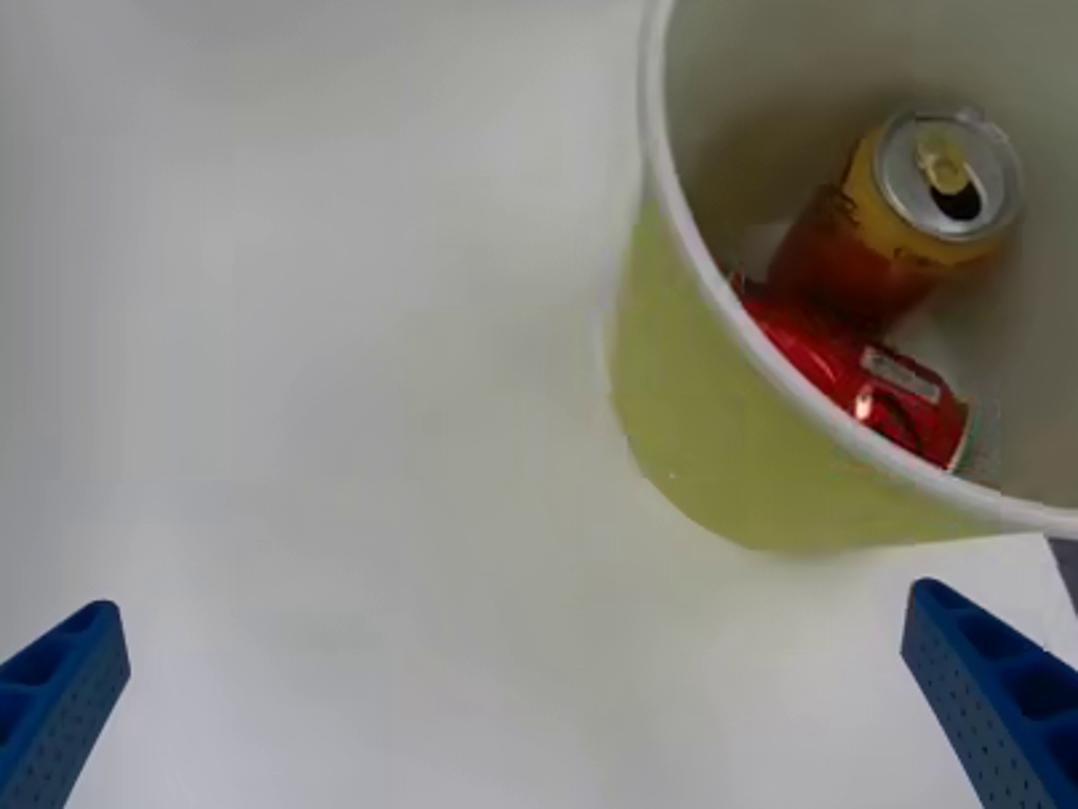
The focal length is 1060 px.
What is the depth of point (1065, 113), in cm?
36.4
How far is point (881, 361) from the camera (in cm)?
43.4
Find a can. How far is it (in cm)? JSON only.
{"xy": [911, 206], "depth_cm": 36.6}
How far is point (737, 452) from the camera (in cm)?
31.3
